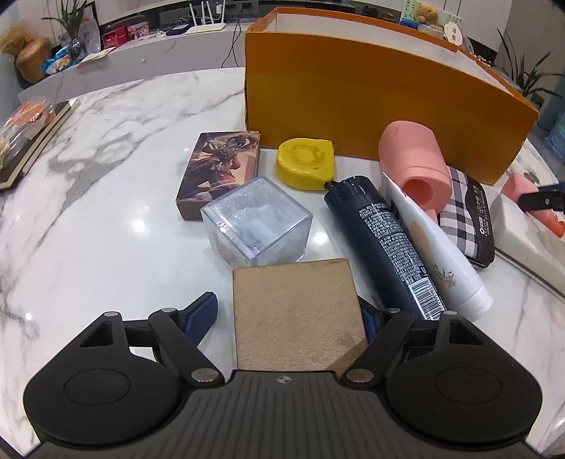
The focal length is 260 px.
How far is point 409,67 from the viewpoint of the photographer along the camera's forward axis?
0.154 meters

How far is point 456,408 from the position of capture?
0.039 metres

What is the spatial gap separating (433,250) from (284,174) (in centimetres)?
12.6

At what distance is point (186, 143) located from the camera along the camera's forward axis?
24.8 centimetres

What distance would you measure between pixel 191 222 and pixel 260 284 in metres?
0.104

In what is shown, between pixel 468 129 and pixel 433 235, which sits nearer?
pixel 433 235

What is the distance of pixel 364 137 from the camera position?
0.218 meters

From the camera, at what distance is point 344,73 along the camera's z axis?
0.170 m

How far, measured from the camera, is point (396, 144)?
185mm

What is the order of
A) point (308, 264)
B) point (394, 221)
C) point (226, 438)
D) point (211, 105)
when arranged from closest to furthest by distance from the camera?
point (226, 438) < point (308, 264) < point (394, 221) < point (211, 105)

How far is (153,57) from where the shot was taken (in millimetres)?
1029

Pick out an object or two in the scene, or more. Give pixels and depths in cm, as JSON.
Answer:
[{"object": "yellow tape measure", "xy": [305, 164], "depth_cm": 20.3}, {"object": "open orange box", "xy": [371, 102], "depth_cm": 18.8}, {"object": "white tube", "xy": [434, 257], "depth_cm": 13.9}, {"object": "tan square block", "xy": [296, 312], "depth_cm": 10.5}, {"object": "picture card box", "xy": [221, 169], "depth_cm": 19.3}, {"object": "pink cylinder", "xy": [413, 162], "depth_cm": 16.7}]

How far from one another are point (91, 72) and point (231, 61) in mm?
899

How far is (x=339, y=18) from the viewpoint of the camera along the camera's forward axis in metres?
0.268

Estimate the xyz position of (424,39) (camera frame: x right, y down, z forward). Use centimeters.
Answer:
(20.9, -29.0, 26.5)

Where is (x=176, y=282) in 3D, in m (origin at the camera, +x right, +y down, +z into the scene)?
(-0.072, 0.032, 0.164)

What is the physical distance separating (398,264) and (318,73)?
150mm

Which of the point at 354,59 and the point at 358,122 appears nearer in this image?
the point at 354,59
